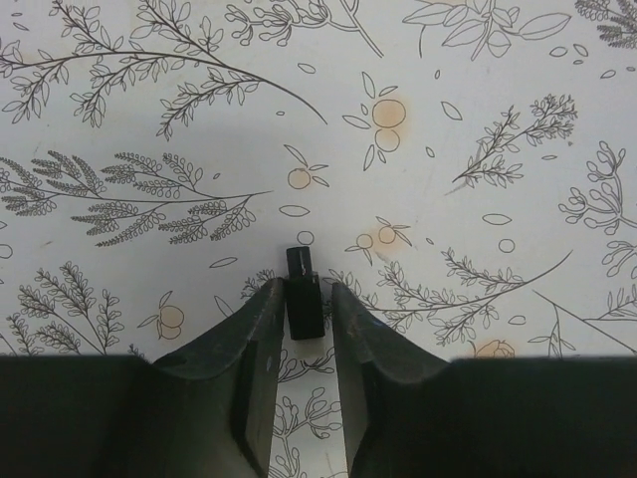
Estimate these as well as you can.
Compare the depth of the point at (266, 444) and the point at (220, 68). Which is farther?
point at (220, 68)

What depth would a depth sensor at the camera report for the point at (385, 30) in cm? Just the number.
14.6

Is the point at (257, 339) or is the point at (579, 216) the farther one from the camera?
point at (579, 216)

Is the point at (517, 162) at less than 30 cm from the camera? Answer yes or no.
yes

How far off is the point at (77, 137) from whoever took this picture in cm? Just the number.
14.7

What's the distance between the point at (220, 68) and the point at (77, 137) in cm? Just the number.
6.1

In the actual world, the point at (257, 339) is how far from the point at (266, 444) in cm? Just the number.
3.8

